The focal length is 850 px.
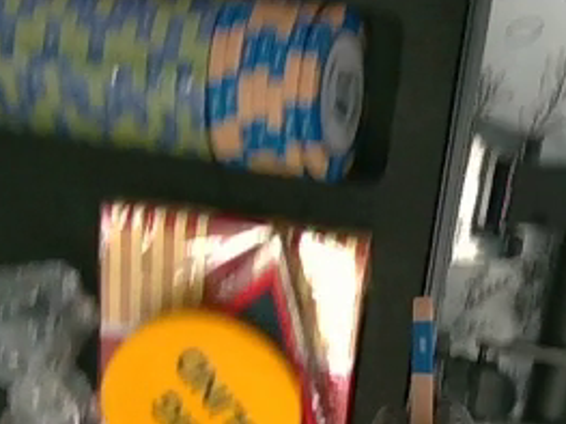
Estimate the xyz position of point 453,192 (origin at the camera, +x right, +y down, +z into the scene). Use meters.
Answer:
(0.041, -0.005, 0.204)

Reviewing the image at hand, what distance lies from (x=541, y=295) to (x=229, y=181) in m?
0.109

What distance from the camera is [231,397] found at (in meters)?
0.204

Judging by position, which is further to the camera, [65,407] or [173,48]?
[65,407]

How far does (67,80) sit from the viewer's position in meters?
0.202

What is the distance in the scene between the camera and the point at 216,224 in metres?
0.210

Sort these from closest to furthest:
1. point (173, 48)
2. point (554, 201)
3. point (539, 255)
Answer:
point (173, 48)
point (554, 201)
point (539, 255)

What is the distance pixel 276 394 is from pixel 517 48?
0.403ft

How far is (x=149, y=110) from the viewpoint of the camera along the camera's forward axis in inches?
7.89

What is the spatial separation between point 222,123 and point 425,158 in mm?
48

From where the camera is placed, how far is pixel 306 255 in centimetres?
20.7

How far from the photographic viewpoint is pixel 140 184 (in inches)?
8.67

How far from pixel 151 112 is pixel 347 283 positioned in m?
0.059

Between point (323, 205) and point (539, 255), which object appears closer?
point (323, 205)

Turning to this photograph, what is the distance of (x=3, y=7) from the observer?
203mm

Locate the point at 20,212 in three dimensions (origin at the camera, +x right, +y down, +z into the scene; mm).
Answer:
(-65, 1, 230)

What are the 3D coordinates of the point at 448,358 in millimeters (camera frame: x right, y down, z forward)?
(46, 41, 232)

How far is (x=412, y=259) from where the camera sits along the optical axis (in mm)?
210

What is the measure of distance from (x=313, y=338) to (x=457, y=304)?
7.3 centimetres

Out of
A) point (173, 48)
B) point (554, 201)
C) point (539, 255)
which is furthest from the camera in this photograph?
point (539, 255)

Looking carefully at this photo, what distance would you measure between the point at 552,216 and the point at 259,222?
0.077m

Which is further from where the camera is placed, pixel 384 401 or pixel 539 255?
pixel 539 255

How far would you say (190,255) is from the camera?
212 mm
